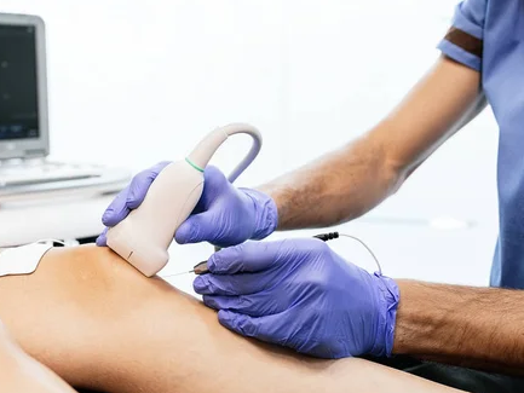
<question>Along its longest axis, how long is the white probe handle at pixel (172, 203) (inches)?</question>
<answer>6.1</answer>
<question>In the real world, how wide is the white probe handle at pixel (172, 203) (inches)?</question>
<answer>1.7</answer>
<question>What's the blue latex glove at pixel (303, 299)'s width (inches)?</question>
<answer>3.7</answer>
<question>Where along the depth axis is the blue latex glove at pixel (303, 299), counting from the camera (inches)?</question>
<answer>37.9</answer>
